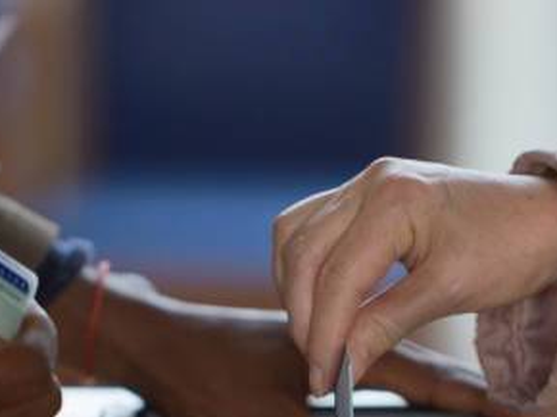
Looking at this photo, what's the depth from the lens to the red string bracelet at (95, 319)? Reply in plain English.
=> The red string bracelet at (95, 319) has a depth from the camera of 149.4 cm.
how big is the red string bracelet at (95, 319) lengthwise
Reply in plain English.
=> A ruler laid along the red string bracelet at (95, 319) would read about 6.1 cm.
